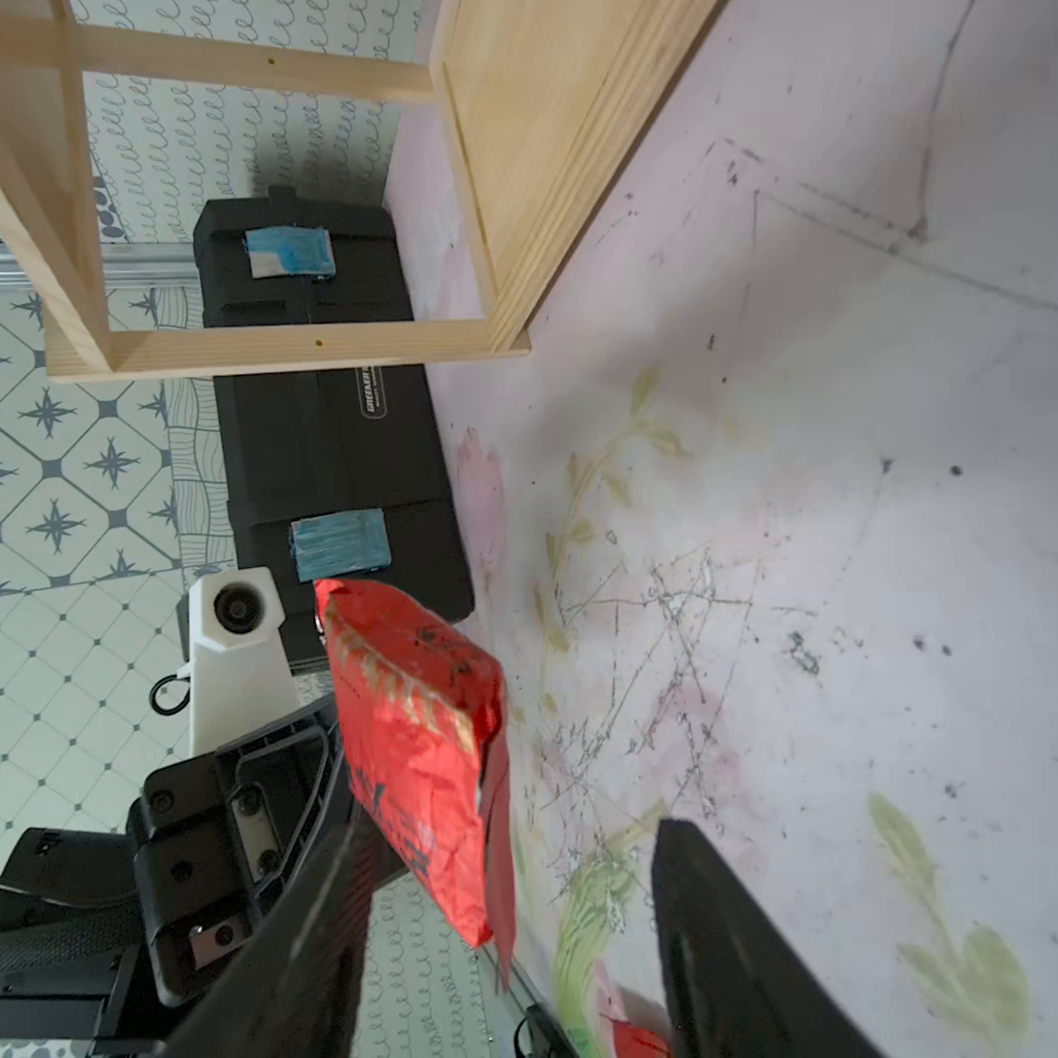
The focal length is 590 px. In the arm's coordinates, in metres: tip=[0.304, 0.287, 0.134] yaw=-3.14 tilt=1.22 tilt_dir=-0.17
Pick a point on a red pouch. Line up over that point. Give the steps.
Red pouch: at (421, 689)
Spot straight below the gripper: (1002, 704)
Gap right in the image ≈ -0.036 m
Gap up in the image ≈ 0.007 m
Image right, in the arm's axes = (cos(yaw), sin(yaw)) = (cos(-3.14), sin(-3.14)) = (-1.000, -0.002)
Image up, in the arm's axes = (-sin(yaw), cos(yaw)) = (0.002, -1.000)
Move = gap right · image right + gap up · image up = -0.036 · (-1.000, -0.002) + 0.007 · (0.002, -1.000) = (0.036, -0.007) m
Target = tip + move = (0.304, 0.287) + (0.036, -0.007) = (0.340, 0.280) m
Distance to move = √(0.036² + (-0.007)²) = 0.037 m
Lined up already (within 0.02 m)? 0.037 ≥ 0.02, so no
